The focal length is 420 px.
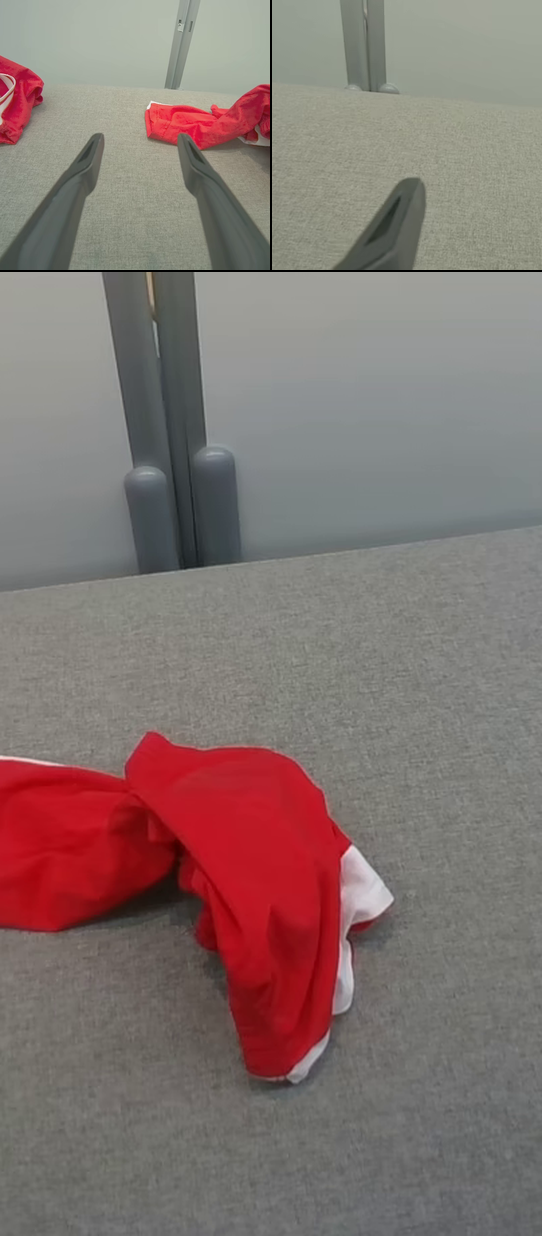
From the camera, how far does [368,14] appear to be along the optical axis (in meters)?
0.782

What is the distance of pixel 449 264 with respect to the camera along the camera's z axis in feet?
0.818

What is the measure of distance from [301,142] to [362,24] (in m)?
0.460

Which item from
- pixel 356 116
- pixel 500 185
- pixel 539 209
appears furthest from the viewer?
pixel 356 116

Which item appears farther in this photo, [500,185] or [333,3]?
[333,3]

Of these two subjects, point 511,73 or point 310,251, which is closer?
point 310,251

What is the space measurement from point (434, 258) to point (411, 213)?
0.170 m

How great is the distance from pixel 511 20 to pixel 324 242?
589mm

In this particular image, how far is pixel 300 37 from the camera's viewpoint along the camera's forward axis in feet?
2.671

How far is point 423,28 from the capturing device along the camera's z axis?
0.775 m

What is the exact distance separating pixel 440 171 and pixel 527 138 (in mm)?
108

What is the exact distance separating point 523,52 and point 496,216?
536 mm

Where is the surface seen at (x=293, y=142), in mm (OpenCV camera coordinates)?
(-93, 7, 373)

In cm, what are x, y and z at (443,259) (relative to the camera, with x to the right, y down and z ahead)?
(2.2, 7.7, 25.3)

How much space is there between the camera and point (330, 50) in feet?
2.674

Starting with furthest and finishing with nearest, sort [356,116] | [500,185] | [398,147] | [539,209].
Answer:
[356,116], [398,147], [500,185], [539,209]

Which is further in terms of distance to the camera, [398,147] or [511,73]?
[511,73]

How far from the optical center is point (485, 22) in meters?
0.744

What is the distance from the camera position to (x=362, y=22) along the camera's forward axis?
2.567 feet

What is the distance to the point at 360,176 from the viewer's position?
1.076 feet

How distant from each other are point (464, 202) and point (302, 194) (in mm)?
114

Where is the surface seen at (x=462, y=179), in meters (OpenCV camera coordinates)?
(0.044, 0.035, 0.326)

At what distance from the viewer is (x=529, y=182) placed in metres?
0.325
